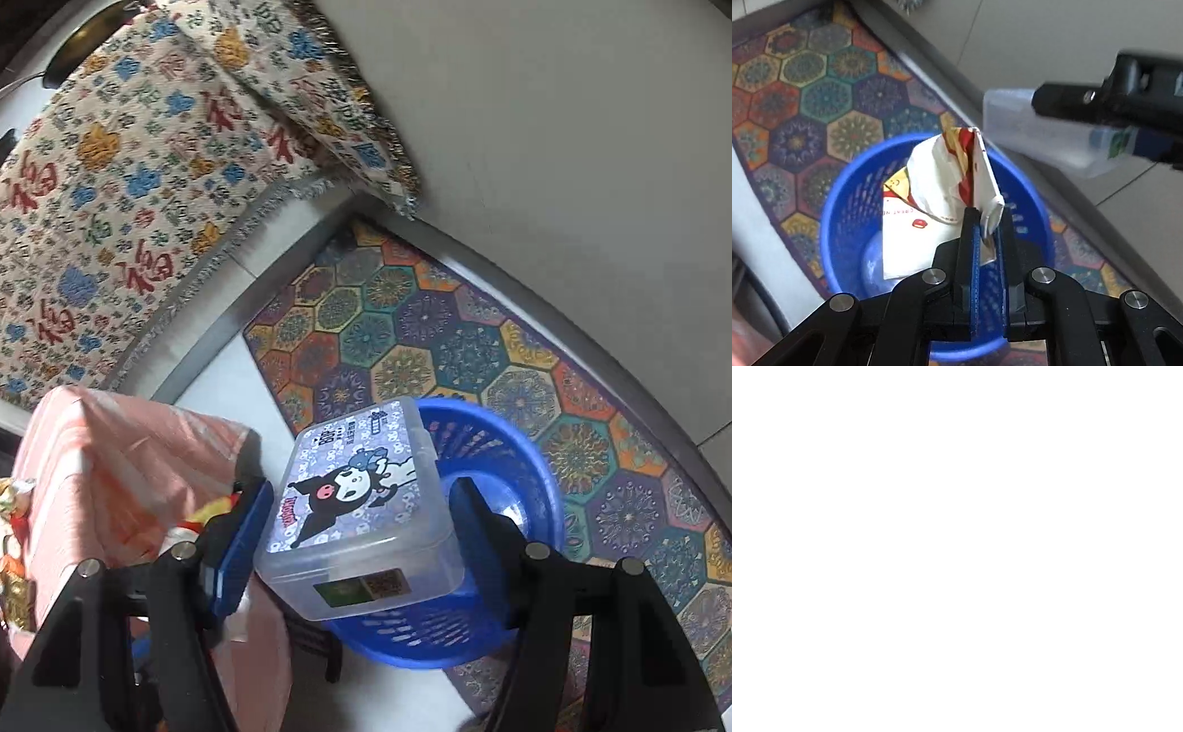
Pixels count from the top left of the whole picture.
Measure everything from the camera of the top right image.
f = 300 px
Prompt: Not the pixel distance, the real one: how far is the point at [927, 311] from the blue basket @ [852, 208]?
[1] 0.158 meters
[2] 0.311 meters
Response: 2

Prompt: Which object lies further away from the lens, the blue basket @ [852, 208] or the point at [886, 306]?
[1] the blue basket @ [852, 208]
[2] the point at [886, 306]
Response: 1

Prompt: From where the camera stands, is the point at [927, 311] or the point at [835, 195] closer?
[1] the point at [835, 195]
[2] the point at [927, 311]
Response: 2

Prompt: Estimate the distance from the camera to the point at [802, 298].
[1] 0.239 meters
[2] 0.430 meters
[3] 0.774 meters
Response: 2

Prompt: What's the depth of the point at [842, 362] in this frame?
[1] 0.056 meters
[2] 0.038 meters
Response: 1

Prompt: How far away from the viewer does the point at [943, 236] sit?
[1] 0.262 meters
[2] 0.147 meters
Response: 2

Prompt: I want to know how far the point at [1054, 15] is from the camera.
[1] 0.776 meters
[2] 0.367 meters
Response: 2

